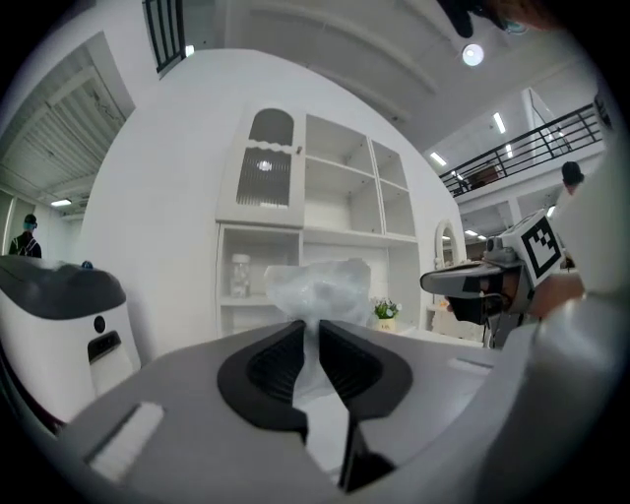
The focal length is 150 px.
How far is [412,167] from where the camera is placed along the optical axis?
4.372 ft

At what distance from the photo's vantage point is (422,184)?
1357 millimetres

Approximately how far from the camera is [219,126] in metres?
0.677

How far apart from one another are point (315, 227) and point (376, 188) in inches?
16.72

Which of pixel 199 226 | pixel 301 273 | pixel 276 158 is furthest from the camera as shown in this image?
pixel 199 226

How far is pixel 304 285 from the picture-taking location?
0.112 meters

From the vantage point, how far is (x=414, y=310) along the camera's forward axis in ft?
2.458

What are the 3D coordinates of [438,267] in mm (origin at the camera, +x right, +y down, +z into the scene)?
(1234, 176, 1191)

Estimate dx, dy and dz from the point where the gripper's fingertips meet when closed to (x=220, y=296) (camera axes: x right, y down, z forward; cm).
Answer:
(-29.2, 9.3, 29.3)

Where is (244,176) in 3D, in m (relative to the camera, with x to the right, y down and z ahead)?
(-0.238, -0.256, 0.465)

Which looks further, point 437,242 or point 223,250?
point 437,242

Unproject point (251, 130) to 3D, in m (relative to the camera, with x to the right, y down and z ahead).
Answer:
(-0.252, -0.495, 0.493)

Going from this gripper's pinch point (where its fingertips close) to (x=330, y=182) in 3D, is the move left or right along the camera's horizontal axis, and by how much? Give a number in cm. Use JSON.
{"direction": "right", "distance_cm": 8.9}

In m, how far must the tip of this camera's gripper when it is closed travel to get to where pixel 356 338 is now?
0.038

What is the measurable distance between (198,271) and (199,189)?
0.414 metres

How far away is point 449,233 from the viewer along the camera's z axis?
138.0cm

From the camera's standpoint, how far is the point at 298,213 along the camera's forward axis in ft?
1.677

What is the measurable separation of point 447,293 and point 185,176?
3.477 ft

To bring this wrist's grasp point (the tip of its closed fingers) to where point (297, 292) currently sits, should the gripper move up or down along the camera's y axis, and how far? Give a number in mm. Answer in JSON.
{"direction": "up", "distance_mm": 20}

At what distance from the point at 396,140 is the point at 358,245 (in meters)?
1.453

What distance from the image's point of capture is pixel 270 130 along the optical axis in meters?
0.521

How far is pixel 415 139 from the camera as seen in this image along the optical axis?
3.859 m

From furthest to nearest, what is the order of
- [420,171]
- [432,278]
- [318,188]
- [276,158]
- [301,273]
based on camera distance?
[420,171]
[318,188]
[276,158]
[432,278]
[301,273]

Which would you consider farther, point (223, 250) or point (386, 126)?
point (386, 126)

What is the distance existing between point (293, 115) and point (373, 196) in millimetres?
572

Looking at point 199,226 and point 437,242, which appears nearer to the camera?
point 199,226

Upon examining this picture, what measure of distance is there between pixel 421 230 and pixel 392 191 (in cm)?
67.6
